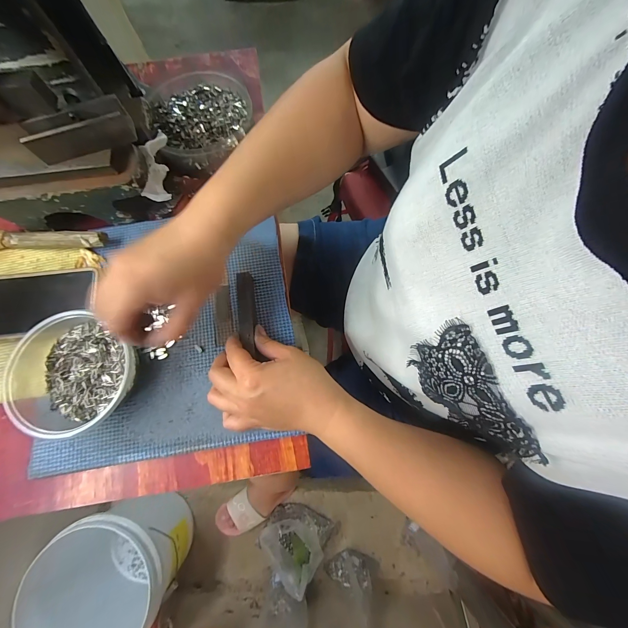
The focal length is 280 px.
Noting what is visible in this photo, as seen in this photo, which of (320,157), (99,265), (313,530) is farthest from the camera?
(313,530)

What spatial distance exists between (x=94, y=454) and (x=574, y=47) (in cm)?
46.7

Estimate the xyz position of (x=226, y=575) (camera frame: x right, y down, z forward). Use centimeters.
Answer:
(-25.9, 77.2, 82.9)

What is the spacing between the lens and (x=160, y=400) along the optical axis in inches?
11.71

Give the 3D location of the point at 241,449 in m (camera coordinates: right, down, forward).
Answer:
(-0.076, 0.141, 0.292)

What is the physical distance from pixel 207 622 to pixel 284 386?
2.911 feet

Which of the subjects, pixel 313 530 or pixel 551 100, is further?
pixel 313 530

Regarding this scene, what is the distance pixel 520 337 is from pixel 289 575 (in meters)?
0.912

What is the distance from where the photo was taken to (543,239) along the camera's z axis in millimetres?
164

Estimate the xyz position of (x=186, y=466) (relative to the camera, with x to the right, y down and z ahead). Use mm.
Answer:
(-132, 157, 290)

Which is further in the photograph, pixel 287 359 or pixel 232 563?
pixel 232 563

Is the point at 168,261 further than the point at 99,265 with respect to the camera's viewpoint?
No

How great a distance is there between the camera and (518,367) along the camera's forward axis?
0.166 metres

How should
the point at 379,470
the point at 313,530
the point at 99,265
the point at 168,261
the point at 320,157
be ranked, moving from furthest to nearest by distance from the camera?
1. the point at 313,530
2. the point at 99,265
3. the point at 320,157
4. the point at 379,470
5. the point at 168,261

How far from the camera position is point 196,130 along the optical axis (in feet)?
1.163

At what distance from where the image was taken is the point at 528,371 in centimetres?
16.2

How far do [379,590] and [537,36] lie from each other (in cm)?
115.7

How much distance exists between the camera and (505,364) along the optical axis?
0.561 ft

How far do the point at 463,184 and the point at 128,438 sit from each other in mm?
372

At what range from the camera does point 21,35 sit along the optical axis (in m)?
0.280

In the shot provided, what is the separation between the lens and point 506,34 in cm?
16.0

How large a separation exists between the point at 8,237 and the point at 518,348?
0.530 m

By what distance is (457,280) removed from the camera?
7.79 inches
